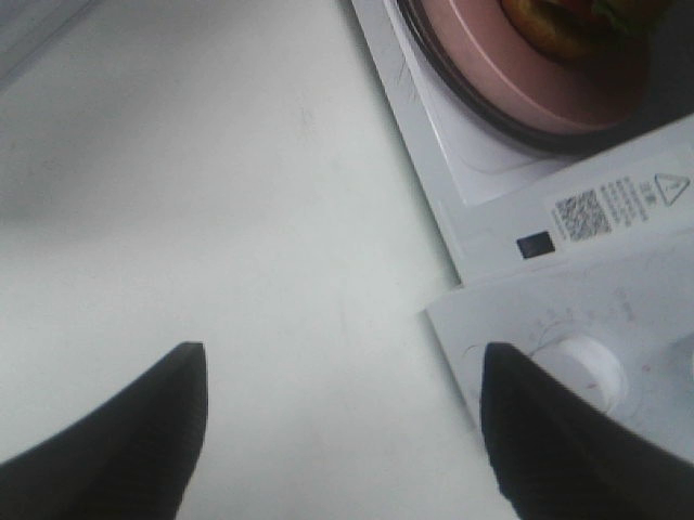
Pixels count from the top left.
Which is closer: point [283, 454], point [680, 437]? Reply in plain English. Going with point [680, 437].
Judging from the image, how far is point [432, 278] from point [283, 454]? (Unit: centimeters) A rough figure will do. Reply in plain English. Around 14cm.
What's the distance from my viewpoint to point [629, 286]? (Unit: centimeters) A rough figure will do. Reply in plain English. Point [629, 286] sits about 22cm away.
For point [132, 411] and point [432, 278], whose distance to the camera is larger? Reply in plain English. Point [432, 278], it's more distant.
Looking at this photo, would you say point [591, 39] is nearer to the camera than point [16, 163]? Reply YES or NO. NO
